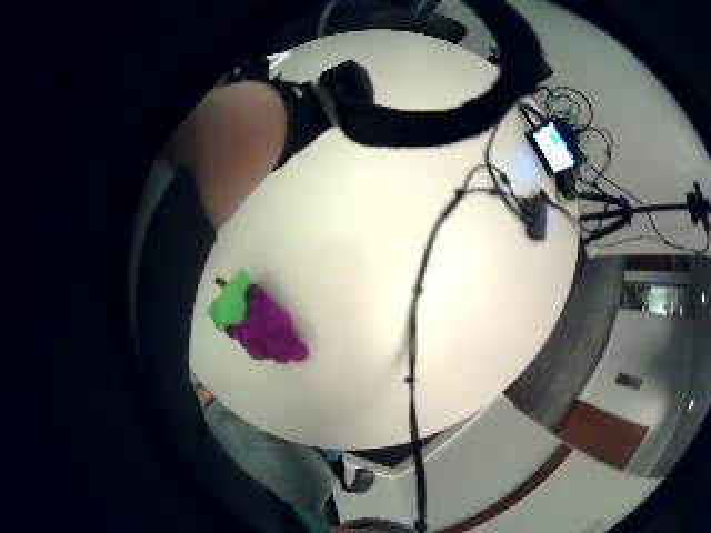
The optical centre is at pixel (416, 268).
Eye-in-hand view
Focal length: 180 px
<question>Report the depth value at pixel column 378, row 129. In cm, please.</question>
<answer>22.0 centimeters</answer>
<question>Report the depth value at pixel column 329, row 285. In cm, please.</question>
<answer>21.4 centimeters</answer>
<question>Report the depth value at pixel column 432, row 398. In cm, please.</question>
<answer>25.2 centimeters</answer>
<question>Report the depth value at pixel column 507, row 278. In cm, please.</question>
<answer>29.6 centimeters</answer>
<question>Report the depth value at pixel column 456, row 371. In cm, please.</question>
<answer>26.5 centimeters</answer>
<question>Report the depth value at pixel column 274, row 278. In cm, please.</question>
<answer>19.1 centimeters</answer>
